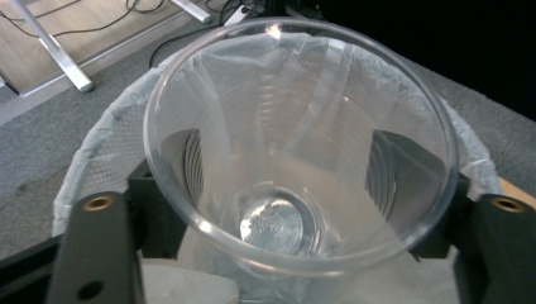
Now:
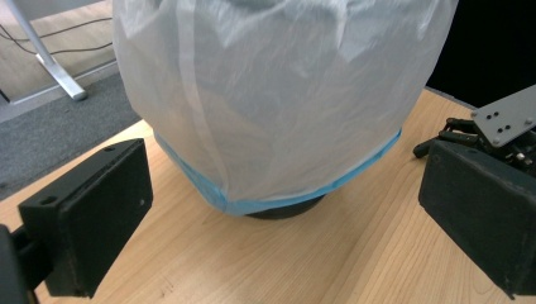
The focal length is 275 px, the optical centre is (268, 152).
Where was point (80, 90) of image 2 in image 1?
[86, 81]
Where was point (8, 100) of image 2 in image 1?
[17, 92]
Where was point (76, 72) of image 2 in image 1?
[81, 59]
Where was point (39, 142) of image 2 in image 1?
[52, 140]
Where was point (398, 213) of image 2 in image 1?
out of view
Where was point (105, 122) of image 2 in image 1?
hidden
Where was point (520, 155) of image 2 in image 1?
out of view
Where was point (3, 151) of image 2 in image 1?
[18, 149]
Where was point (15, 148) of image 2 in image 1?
[30, 147]
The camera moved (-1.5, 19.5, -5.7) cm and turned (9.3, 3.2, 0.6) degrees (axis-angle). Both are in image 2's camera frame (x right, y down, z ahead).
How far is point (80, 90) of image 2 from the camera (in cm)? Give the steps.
In image 1: (86, 81)
Lens distortion: small
Without the rotation = (86, 81) rotated by (-9.3, -3.2, -0.6) degrees = (68, 127)
Shift in y = 127 - 90 = 37 px
Pixels from centre = 127 - 152 = -25 px
Depth = (focal length · move down - pixels from centre · move ahead) / shift = (275 · 19.5 - (-25) · (-5.7)) / 37 = (5362.5 - 142.5) / 37 = 5220 / 37 = 141.1 cm
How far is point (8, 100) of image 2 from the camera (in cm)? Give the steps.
In image 1: (17, 92)
Lens distortion: small
Without the rotation = (17, 92) rotated by (-9.3, -3.2, -0.6) degrees = (-7, 138)
Shift in y = 138 - 100 = 38 px
Pixels from centre = 138 - 152 = -14 px
Depth = (focal length · move down - pixels from centre · move ahead) / shift = (275 · 19.5 - (-14) · (-5.7)) / 38 = (5362.5 - 79.8) / 38 = 5282.7 / 38 = 139.0 cm
